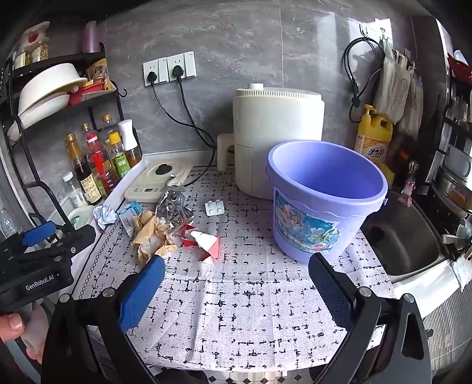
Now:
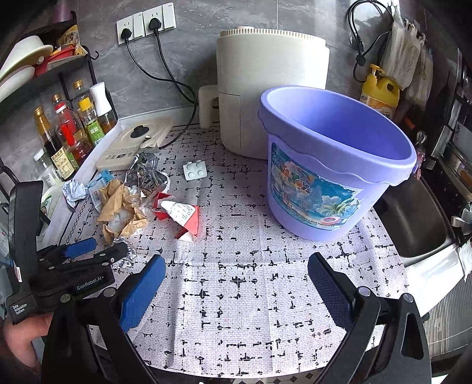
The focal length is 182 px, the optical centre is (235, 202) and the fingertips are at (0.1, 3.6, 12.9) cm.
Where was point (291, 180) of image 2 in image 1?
[289, 218]
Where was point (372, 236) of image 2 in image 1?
[360, 259]
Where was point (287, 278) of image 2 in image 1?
[288, 292]
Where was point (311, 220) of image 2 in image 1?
[305, 246]
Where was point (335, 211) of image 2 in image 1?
[321, 239]
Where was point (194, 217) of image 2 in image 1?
[216, 245]
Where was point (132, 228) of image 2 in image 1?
[164, 251]
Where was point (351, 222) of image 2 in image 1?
[337, 247]
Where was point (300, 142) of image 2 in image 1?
[293, 193]
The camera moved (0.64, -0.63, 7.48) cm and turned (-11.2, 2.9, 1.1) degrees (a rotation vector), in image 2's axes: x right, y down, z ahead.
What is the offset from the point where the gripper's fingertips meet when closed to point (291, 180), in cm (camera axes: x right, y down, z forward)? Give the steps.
Same point in image 1: (289, 218)
Lens distortion: small
Without the rotation = (289, 218) rotated by (11.2, -2.9, -1.1) degrees = (279, 181)
Shift in x = 279 - 291 = -12 px
Pixels from centre = 279 - 235 = 44 px
Depth = (focal length * move right - pixels from centre * move ahead) / shift = (182 * 0.64 - 44 * 7.48) / (-12) = (116.48 - 329.12) / (-12) = -212.64 / (-12) = 17.7 cm
Right of the camera ~ 5.7 cm
Down from the camera ~ -2.2 cm
Offset = (right, down, depth) - fingertips = (5.7, -2.2, 17.7) - (0.1, 3.6, 12.9) = (5.6, -5.8, 4.8) cm
Between the fingers? no
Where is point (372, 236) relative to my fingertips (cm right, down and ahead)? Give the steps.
Same point in image 1: (360, 259)
Lens distortion: noticeable, but triangulation still works here
Without the rotation = (360, 259) rotated by (11.2, -2.9, -1.1) degrees = (343, 218)
Shift in x = 343 - 372 = -29 px
Pixels from centre = 343 - 235 = 108 px
Depth = (focal length * move right - pixels from centre * move ahead) / shift = (182 * 0.64 - 108 * 7.48) / (-29) = (116.48 - 807.84) / (-29) = -691.36 / (-29) = 23.8 cm
Right of the camera ~ 22.9 cm
Down from the camera ~ 5.7 cm
Offset = (right, down, depth) - fingertips = (22.9, 5.7, 23.8) - (0.1, 3.6, 12.9) = (22.8, 2.1, 10.9) cm
Between the fingers? no
